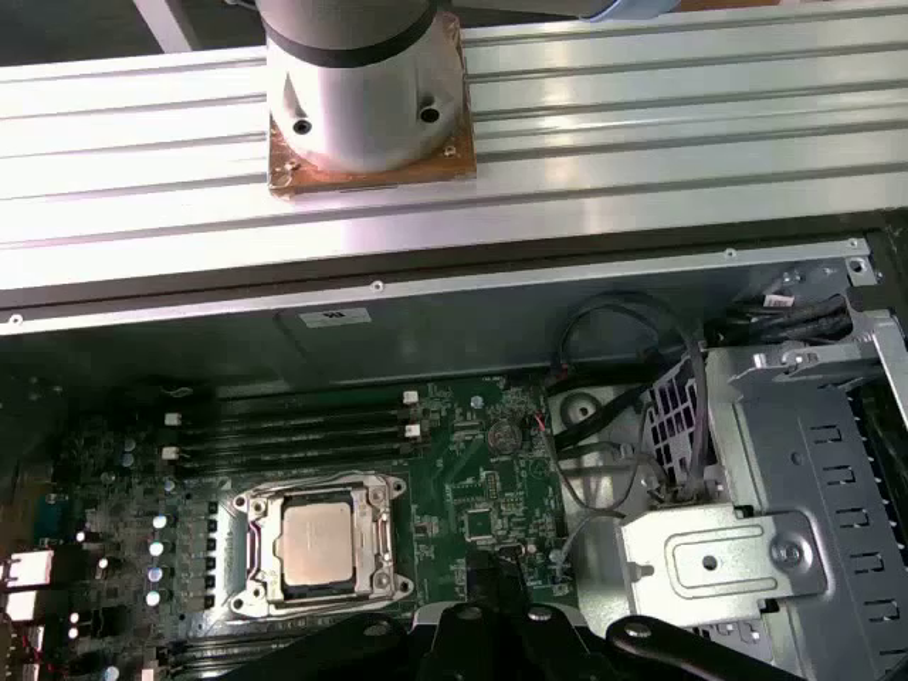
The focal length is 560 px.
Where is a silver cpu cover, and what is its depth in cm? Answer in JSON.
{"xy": [319, 546], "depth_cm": 31.6}
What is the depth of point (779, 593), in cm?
24.0
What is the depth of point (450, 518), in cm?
32.9
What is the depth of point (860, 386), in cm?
25.6
